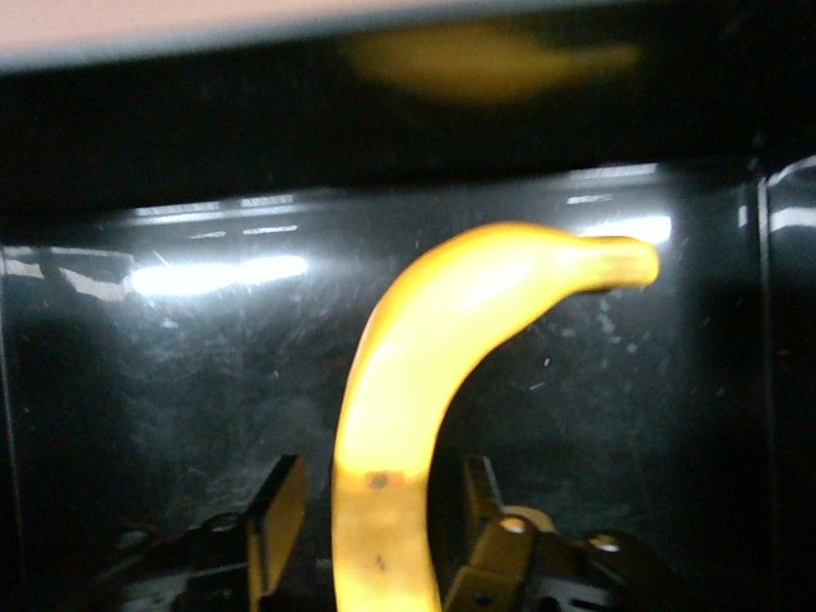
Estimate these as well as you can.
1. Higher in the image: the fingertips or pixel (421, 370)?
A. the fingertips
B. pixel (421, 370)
B
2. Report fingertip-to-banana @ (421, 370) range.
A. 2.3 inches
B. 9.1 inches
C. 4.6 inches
A
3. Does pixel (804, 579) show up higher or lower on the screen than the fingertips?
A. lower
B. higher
A
